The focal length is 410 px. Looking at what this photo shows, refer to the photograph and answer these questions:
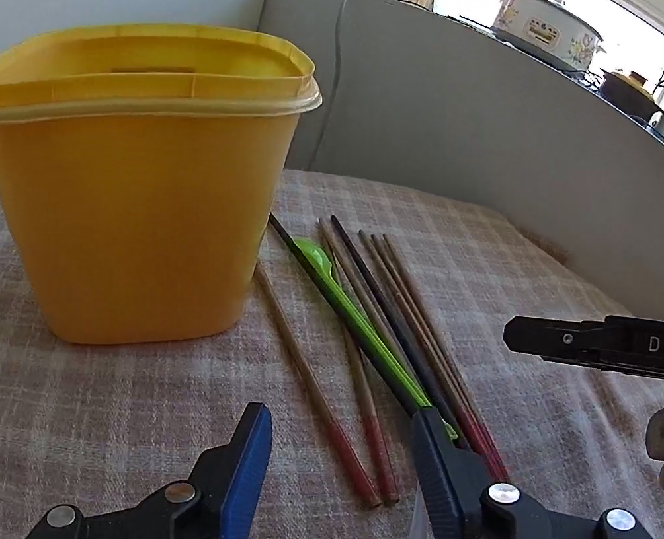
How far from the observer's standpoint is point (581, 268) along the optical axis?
493 millimetres

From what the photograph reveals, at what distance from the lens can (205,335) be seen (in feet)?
0.78

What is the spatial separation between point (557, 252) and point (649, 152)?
0.652ft

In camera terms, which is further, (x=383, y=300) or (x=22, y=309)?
(x=383, y=300)

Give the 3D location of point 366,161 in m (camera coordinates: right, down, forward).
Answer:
(0.051, -0.162, 0.594)

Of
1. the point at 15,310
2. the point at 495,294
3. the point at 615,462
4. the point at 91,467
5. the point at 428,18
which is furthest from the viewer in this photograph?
the point at 428,18

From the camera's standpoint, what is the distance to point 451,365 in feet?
0.94

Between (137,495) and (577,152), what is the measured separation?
1.832 ft

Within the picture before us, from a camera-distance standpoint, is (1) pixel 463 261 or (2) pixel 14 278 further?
(1) pixel 463 261

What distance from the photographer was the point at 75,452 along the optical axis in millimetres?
160

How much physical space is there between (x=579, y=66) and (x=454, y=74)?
23.79 inches

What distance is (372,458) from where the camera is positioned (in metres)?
0.21

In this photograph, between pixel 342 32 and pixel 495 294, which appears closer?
pixel 495 294

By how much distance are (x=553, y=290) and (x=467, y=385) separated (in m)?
0.21

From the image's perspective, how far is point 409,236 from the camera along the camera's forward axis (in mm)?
405

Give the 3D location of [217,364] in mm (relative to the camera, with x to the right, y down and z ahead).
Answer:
(-70, 56, 234)

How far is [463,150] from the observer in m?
0.52

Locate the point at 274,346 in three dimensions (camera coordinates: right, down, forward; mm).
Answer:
(-37, 49, 257)

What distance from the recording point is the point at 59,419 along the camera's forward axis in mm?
170

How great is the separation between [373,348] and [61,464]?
0.20 m

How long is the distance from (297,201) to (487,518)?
0.36 meters

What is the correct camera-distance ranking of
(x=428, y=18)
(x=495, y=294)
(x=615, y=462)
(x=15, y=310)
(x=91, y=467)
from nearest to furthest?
(x=91, y=467)
(x=15, y=310)
(x=615, y=462)
(x=495, y=294)
(x=428, y=18)

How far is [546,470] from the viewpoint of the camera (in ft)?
0.76
